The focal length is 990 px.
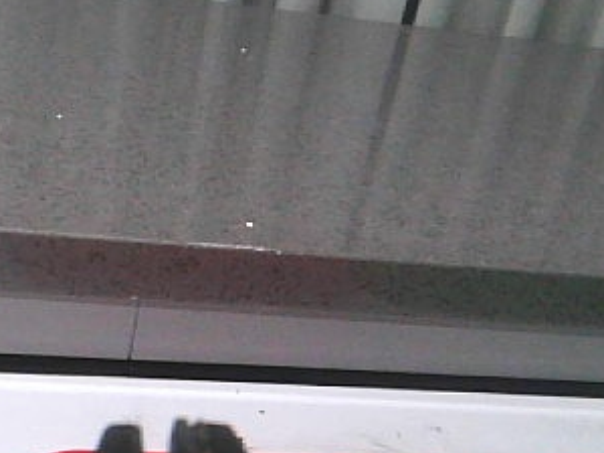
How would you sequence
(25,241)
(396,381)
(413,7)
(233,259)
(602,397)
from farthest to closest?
(413,7)
(602,397)
(396,381)
(233,259)
(25,241)

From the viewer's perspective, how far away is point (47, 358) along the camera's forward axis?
59.7cm

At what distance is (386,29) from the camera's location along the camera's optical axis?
1.212 metres

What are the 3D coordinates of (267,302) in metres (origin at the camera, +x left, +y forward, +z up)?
(0.021, 0.599, -0.046)

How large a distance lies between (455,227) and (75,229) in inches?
10.12

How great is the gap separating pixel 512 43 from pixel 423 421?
738mm

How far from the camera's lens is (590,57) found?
1.269m

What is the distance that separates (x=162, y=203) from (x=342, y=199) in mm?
132

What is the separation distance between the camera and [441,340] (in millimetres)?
655

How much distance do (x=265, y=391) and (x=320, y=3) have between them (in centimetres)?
71.7

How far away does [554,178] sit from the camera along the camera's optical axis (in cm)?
80.6

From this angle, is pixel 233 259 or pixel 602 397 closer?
pixel 233 259

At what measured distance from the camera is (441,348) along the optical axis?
2.161 ft

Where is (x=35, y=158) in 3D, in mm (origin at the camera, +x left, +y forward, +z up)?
(173, 633, 45)

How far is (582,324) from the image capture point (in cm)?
66.4

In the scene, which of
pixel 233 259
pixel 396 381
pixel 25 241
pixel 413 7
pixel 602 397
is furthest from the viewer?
pixel 413 7

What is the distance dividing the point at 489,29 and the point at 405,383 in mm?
736

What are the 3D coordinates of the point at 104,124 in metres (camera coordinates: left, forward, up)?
(0.145, 0.718, 0.075)

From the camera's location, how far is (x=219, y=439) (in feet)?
0.372

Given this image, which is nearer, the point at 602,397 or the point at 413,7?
the point at 602,397

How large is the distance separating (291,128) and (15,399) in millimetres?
341

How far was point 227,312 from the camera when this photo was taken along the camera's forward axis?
61.0cm

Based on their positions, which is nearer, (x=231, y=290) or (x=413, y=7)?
(x=231, y=290)
